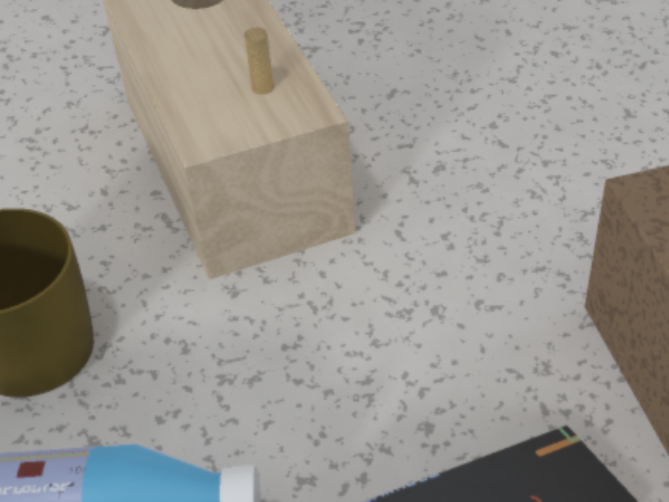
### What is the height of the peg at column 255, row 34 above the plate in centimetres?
3

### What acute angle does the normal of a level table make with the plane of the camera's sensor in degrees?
45

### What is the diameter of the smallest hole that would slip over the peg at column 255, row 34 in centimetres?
1

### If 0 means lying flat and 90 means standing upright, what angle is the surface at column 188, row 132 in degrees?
0

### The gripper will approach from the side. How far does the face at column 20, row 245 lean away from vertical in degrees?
2

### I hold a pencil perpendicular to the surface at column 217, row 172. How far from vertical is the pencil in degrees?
90

